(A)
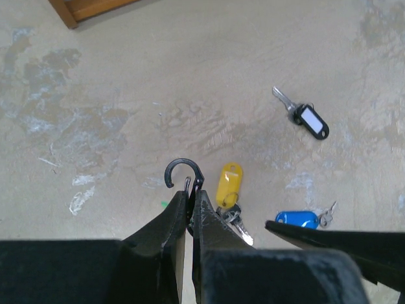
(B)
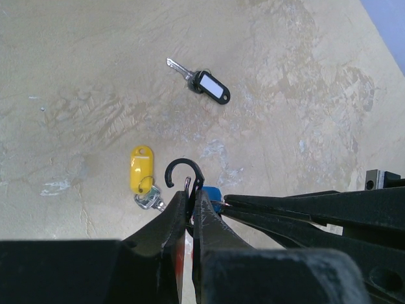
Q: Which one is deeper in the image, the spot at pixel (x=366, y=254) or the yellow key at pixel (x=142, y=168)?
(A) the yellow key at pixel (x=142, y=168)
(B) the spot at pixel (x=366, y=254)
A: (A)
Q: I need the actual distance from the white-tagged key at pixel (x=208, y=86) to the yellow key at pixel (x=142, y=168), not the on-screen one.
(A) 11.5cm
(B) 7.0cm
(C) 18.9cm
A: (A)
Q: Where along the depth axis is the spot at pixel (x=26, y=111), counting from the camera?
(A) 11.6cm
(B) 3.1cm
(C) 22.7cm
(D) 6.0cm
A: (C)
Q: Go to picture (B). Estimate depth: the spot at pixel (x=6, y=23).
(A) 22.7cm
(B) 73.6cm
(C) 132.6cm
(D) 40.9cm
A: (A)
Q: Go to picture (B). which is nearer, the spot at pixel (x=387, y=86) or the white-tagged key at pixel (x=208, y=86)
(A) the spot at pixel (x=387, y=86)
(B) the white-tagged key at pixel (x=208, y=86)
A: (B)
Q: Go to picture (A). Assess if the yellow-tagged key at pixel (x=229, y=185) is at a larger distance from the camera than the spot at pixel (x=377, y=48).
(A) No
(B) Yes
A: (A)
